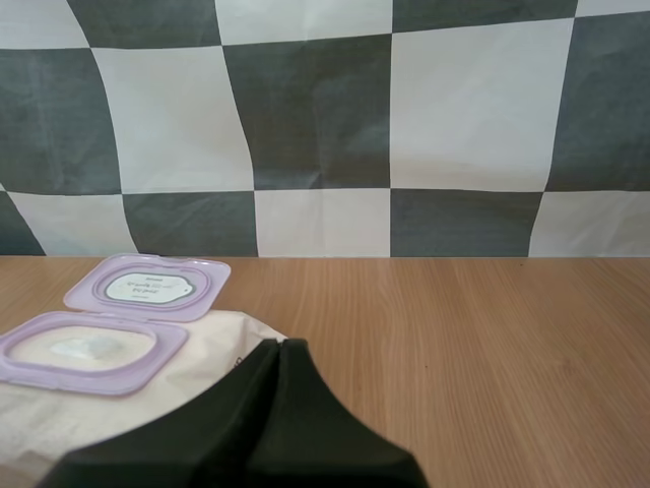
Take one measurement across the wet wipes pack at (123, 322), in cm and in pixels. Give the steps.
True size ≈ 13.9 cm
Edges: (38, 386), (209, 260)
Size in pixels = √((209 - 38)² + (386 - 260)²) = 212 px
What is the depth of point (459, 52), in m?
0.352
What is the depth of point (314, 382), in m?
0.087
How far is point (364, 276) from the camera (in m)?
0.428
